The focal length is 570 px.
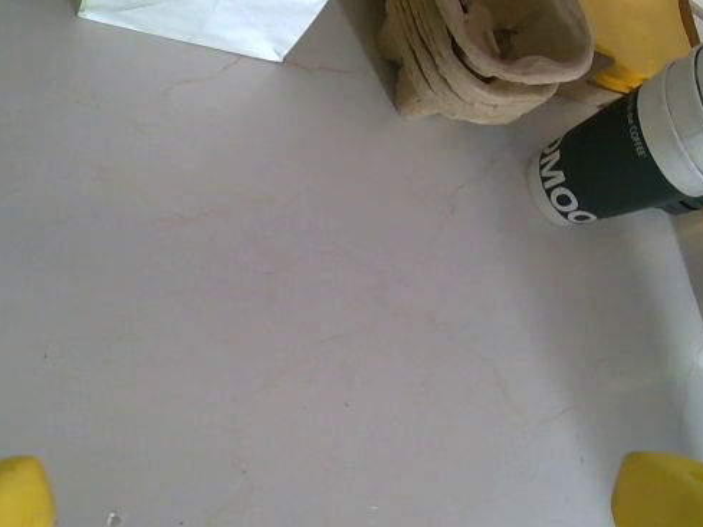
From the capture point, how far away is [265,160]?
0.303 metres

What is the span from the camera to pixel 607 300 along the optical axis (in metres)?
0.443

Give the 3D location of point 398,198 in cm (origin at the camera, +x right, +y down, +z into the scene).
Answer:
(2.9, -3.9, 34.9)

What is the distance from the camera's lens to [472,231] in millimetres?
378

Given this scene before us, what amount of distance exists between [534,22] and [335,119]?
0.447 ft

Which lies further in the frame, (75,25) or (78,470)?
(75,25)

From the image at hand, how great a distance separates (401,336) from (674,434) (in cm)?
27.1

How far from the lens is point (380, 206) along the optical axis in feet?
1.114

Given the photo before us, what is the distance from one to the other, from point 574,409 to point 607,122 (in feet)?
0.627

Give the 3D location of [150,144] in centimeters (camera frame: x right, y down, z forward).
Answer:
(-9.7, -5.8, 26.8)

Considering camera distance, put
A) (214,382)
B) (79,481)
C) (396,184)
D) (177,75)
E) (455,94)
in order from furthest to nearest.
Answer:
(396,184)
(455,94)
(177,75)
(214,382)
(79,481)

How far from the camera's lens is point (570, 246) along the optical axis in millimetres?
434

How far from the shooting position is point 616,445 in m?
0.404

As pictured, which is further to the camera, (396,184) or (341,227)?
(396,184)

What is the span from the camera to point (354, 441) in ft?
0.947

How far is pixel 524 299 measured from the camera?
0.390 metres

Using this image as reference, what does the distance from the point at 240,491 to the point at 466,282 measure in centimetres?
19.0

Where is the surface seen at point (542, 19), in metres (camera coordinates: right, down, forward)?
(0.115, -0.147, 0.347)

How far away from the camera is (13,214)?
0.227m

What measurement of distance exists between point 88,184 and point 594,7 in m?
0.392

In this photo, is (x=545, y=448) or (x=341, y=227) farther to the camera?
(x=545, y=448)

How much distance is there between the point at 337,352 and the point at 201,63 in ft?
0.552

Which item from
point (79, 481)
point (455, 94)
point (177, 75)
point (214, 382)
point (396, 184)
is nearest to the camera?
point (79, 481)
